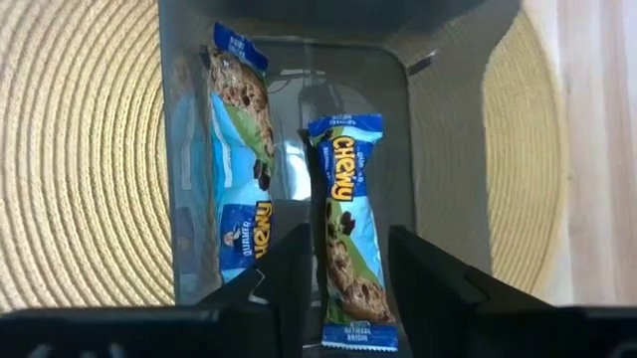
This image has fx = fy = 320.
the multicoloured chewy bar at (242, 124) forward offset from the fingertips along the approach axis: 5.3 cm
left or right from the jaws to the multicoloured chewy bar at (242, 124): left
